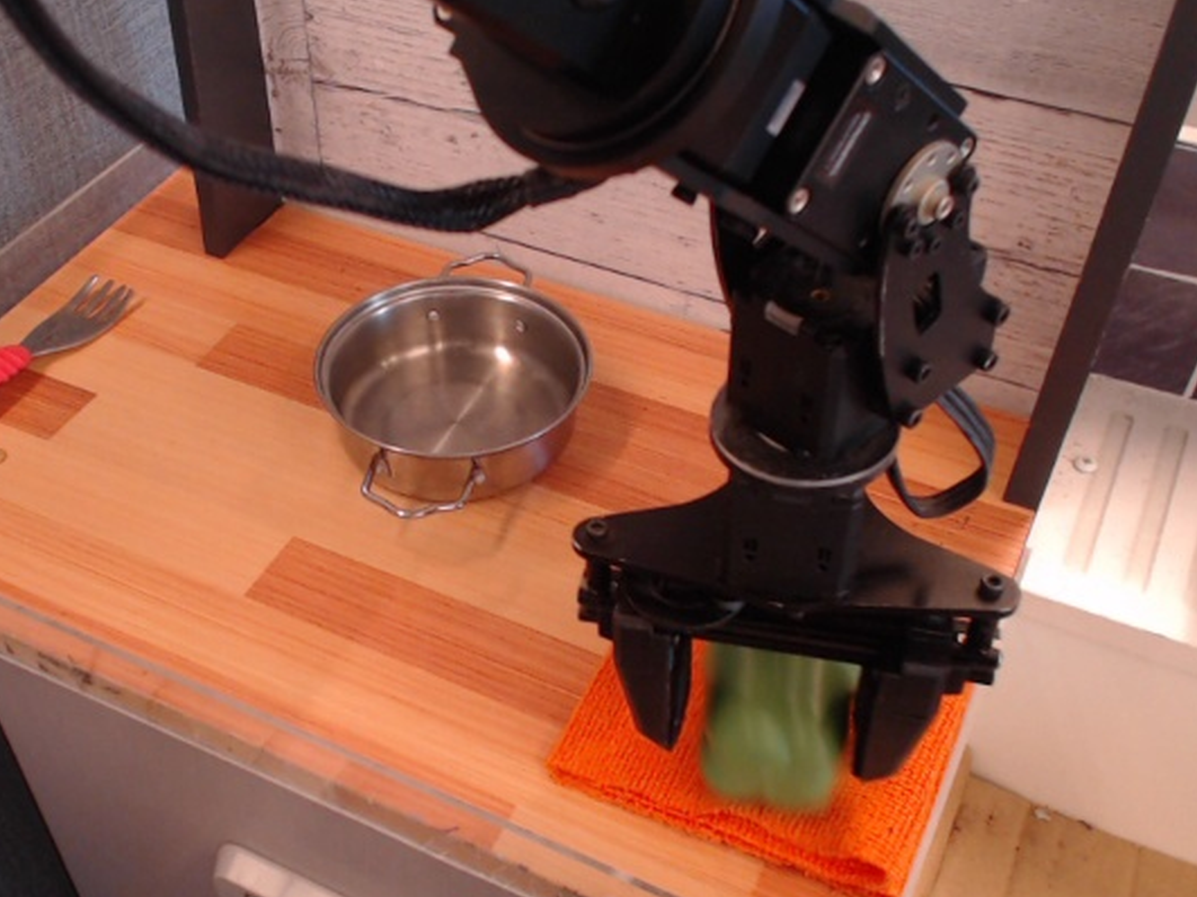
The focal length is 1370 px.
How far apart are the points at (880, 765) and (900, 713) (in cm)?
2.4
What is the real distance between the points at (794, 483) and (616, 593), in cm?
7.2
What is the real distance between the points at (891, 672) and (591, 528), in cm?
7.9
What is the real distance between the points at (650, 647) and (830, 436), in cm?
8.5
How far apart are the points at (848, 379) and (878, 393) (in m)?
0.006
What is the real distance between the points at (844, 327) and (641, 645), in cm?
10.8
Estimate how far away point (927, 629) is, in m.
0.323
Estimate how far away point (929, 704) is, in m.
0.327
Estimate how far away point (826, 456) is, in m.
0.280
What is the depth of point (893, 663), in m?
0.325
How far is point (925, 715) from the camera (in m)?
0.330
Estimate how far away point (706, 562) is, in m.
0.327
